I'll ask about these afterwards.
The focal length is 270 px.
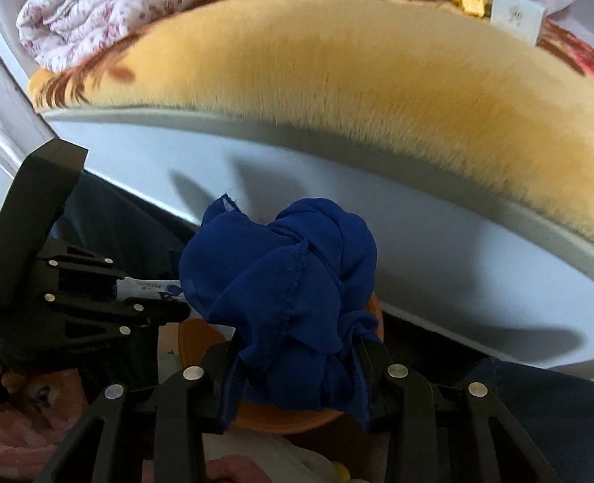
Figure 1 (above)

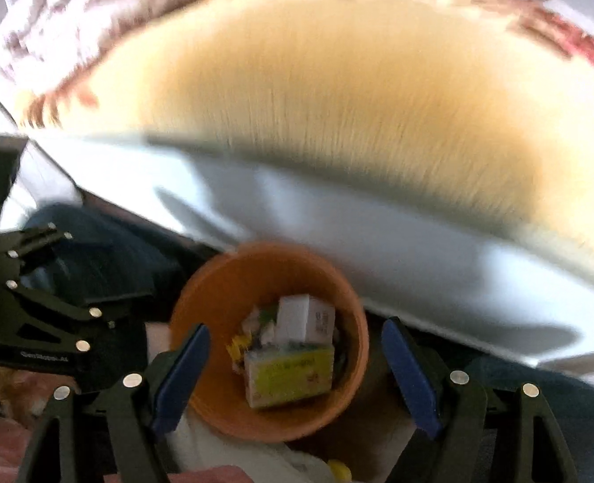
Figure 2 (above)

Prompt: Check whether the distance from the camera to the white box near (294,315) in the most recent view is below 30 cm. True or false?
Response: false

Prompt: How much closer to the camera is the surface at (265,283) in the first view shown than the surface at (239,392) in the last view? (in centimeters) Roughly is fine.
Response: 28 cm

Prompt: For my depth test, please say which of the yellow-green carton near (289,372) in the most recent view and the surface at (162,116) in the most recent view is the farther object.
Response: the yellow-green carton near (289,372) in the most recent view

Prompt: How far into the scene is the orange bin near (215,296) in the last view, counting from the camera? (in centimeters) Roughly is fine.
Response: ~37 cm

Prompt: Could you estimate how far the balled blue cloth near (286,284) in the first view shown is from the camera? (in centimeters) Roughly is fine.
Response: ~9 cm

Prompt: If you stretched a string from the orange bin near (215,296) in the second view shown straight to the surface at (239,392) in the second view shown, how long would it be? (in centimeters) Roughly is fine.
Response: ~16 cm

